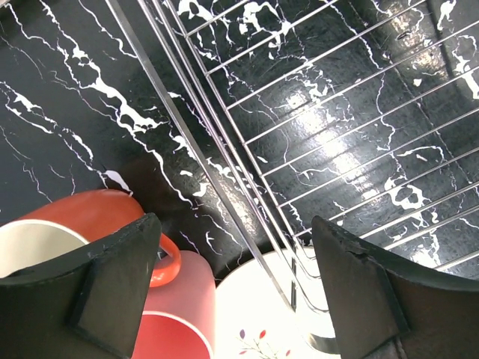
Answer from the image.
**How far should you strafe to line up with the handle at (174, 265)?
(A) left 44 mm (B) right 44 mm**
(A)

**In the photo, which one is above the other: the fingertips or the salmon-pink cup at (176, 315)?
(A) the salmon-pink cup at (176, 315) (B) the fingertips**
(B)

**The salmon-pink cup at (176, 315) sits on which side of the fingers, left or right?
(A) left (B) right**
(A)

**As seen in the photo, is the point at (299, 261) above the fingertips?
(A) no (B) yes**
(A)

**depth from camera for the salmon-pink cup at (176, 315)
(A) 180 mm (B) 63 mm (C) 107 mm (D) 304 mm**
(A)

